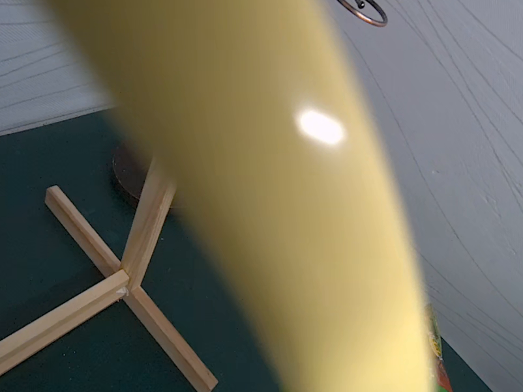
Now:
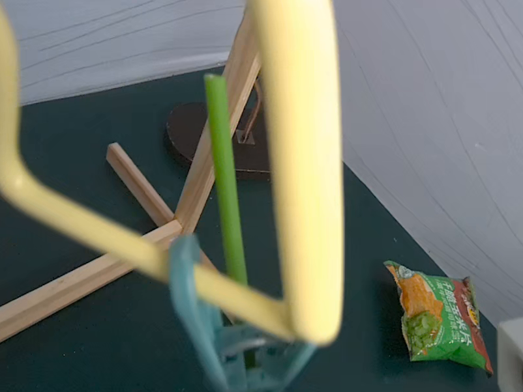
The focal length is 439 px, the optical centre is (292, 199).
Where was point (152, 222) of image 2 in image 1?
[98, 272]
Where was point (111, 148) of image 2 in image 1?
[51, 191]
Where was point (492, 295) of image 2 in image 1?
[453, 319]
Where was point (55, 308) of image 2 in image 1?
out of view
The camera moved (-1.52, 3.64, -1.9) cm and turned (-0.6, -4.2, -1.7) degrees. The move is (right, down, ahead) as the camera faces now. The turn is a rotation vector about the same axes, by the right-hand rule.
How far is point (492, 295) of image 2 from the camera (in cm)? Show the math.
Same point in image 1: (453, 319)
Lens distortion: small, but non-square pixels can throw off triangulation
Estimated depth ≈ 67.4 cm
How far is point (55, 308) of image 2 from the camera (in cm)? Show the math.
Same point in image 1: out of view, so can't triangulate
Estimated depth ≈ 39.7 cm
